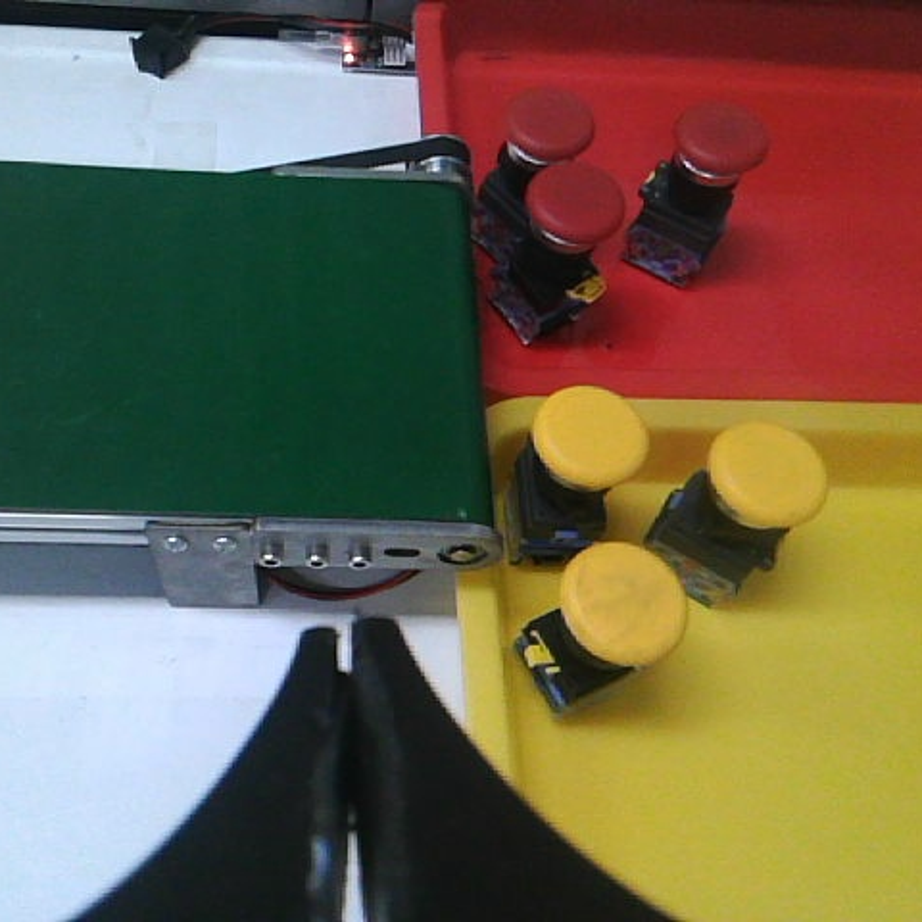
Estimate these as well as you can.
Prompt: For a 5.3 cm opening, is the yellow cap at <767, 475> narrow enough? Yes or no?
Response: yes

Prompt: How wide does the hand have to open to take the yellow button at <623, 596>? Measure in cm. Just the number.
Response: 4

Prompt: the depth at the yellow tray at <773, 773>? Measure in cm. Just the number.
Response: 33

